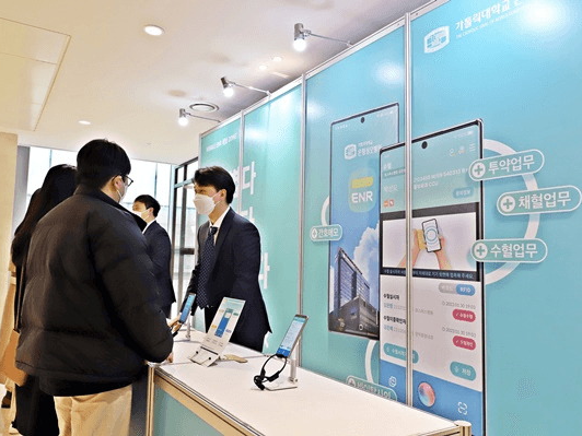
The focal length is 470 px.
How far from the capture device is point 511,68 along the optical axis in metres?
2.09

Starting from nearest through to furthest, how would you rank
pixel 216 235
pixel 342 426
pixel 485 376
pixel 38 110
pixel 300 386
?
pixel 342 426, pixel 300 386, pixel 485 376, pixel 216 235, pixel 38 110

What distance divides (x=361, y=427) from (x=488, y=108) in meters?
1.58

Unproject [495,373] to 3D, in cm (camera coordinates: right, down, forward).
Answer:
(90, 69, 206)

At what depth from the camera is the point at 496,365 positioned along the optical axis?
2055 mm

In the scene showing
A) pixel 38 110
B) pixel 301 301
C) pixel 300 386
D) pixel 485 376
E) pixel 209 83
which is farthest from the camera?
pixel 38 110

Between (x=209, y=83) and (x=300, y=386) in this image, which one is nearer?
(x=300, y=386)

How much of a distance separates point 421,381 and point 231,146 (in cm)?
308

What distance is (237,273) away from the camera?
8.89 feet

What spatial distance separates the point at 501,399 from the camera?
202 centimetres

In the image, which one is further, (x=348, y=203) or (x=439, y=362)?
(x=348, y=203)

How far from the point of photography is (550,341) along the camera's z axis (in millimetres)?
1861

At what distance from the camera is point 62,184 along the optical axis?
2509mm

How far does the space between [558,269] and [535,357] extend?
0.38 meters

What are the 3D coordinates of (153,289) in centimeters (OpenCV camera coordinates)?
(-50, 26, 168)

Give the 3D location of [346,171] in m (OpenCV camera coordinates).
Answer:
(0.37, -0.31, 3.10)

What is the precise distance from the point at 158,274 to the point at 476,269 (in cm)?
244

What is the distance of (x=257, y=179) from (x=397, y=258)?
1.91m

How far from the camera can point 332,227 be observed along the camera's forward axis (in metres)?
3.18

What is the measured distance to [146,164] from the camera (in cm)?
878

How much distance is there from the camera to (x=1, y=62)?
4.09 m

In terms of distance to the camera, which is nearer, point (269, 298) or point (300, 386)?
point (300, 386)

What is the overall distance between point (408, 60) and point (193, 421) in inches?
84.2
